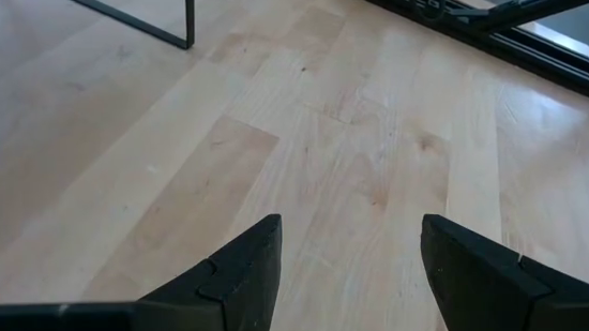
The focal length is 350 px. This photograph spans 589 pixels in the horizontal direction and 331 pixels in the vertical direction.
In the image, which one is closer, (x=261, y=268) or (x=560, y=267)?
(x=261, y=268)

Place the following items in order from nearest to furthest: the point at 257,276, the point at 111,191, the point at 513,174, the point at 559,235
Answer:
1. the point at 257,276
2. the point at 111,191
3. the point at 559,235
4. the point at 513,174

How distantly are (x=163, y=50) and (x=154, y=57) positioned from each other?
1.1 cm

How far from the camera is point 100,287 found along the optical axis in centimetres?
18.1

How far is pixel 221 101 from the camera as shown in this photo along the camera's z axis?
0.914 ft

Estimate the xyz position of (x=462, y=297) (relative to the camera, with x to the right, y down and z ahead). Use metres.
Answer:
(0.040, 0.031, 0.079)

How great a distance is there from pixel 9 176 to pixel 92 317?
22.1 centimetres

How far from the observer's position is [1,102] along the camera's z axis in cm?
23.6

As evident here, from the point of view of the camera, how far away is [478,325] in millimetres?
73

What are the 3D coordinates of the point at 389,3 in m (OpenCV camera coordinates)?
(0.123, -0.210, 0.440)

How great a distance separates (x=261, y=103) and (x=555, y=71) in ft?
1.285

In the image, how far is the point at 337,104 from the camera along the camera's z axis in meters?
0.307

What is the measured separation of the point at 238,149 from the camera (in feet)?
0.830

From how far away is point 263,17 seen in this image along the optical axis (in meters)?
0.365

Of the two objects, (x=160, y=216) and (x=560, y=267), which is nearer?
(x=160, y=216)

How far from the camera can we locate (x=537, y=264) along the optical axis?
0.224 ft

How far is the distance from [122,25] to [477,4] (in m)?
0.492

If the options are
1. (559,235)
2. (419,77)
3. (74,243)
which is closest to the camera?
(74,243)

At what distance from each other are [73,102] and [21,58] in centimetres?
5.9

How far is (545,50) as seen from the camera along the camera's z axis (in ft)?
1.484

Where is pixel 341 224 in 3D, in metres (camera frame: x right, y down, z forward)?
(0.032, 0.040, 0.233)

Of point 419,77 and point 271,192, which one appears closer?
point 271,192

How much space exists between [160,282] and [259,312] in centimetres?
12.7
